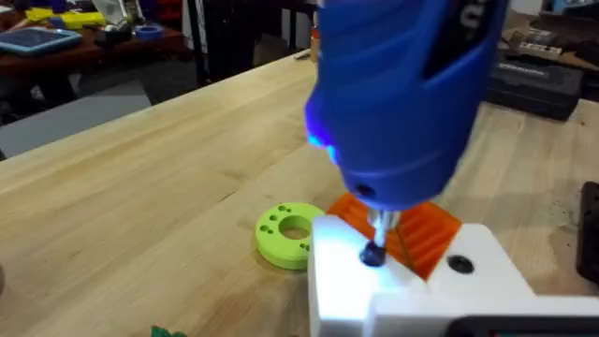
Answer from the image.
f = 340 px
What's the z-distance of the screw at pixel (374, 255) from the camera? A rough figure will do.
0.10 m
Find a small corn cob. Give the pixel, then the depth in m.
The camera can't see the small corn cob from here.
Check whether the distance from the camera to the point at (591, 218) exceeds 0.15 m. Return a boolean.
True
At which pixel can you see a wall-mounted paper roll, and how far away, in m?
There isn't a wall-mounted paper roll in this view.
